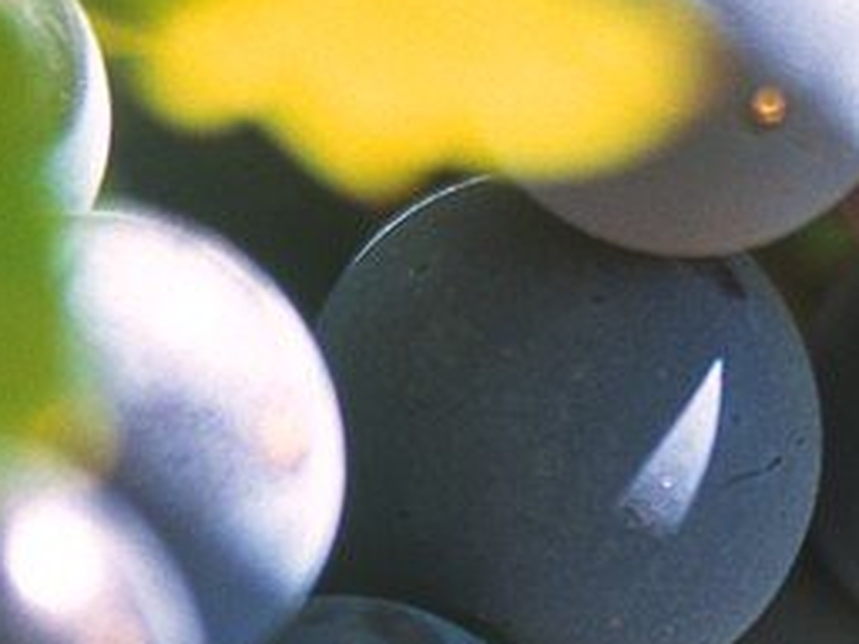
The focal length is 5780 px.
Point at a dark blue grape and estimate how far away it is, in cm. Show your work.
Position in the image: (568, 437)
Edge pixels: (364, 253), (760, 612)
Apparent size = √((760 - 364)² + (612 - 253)²) = 535 px
Actual size ≈ 1.5 cm
Depth = focal length · actual size / apparent size = 5780 · 1.5 / 535 = 16.2 cm
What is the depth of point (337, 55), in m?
0.136
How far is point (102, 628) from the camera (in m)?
0.139
